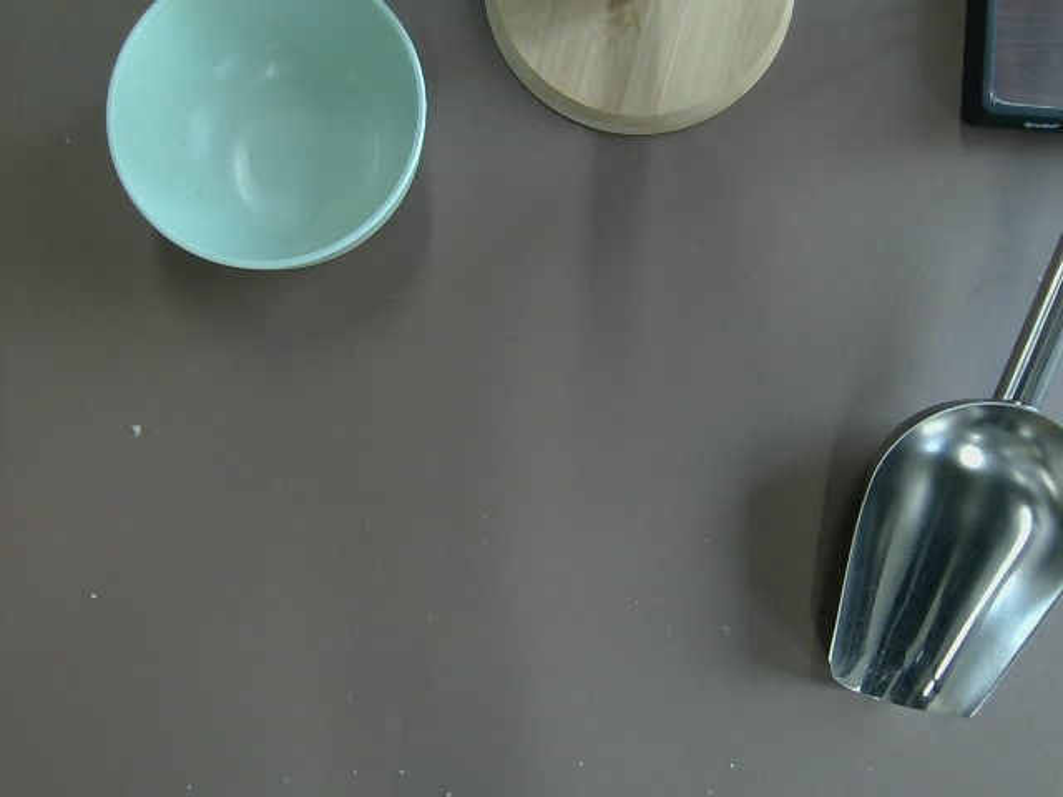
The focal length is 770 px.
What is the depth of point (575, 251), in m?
0.38
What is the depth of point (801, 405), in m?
0.37
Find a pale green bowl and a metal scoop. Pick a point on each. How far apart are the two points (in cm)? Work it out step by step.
Pale green bowl: pixel (268, 117), depth ≈ 36.6 cm
Metal scoop: pixel (954, 573), depth ≈ 33.4 cm
Offset in the image plane ≈ 37.4 cm
Depth offset = 36.6 − 33.4 = 3.2 cm
Total distance = √(offset in the image plane² + depth offset²) = √(37.4² + 3.2²) = 37.5 cm
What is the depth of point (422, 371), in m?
0.37
